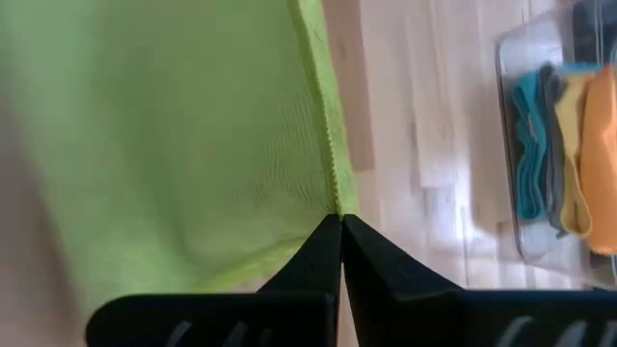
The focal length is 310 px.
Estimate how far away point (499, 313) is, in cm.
3.6
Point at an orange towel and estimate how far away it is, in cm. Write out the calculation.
Pixel: (599, 148)
Edge pixels: (598, 74), (598, 253)
Span in the image = 253 − 74 = 179 px
Actual span ≈ 15.1 cm
Distance from the camera = focal length × actual span ÷ span in the image = 310 × 15.1 ÷ 179 = 26.2 cm
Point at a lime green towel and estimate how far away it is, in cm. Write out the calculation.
Pixel: (176, 104)
Edge pixels: (31, 157), (340, 109)
Span in the image = √((340 − 31)² + (157 − 109)²) = 313 px
Actual span ≈ 15.5 cm
Distance from the camera = focal length × actual span ÷ span in the image = 310 × 15.5 ÷ 313 = 15.4 cm
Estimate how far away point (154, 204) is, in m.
0.154
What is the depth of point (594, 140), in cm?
26.0
